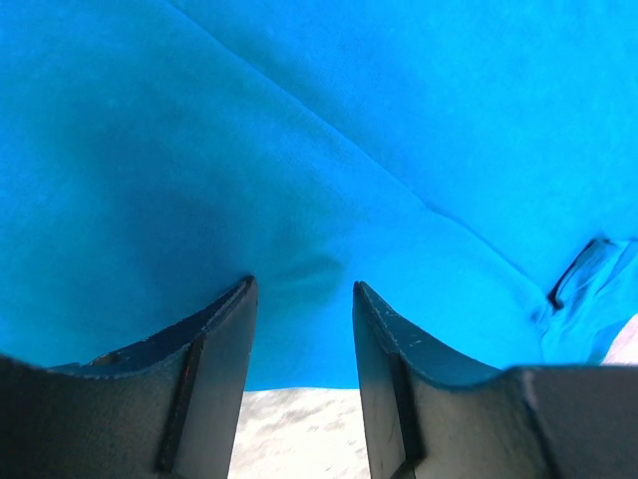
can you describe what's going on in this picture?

a bright blue piece of fabric with a long seam or fold line fills most of the view, lying on a pale, whitish surface. two dark gripper fingers reach in from the bottom edge, and the fabric is bunched up a bit over on the right.

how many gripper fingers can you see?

two fingers

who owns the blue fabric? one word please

can't tell

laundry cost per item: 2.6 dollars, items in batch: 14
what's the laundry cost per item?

2.6 dollars

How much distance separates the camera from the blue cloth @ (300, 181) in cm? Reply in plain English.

14.2 centimeters or so.

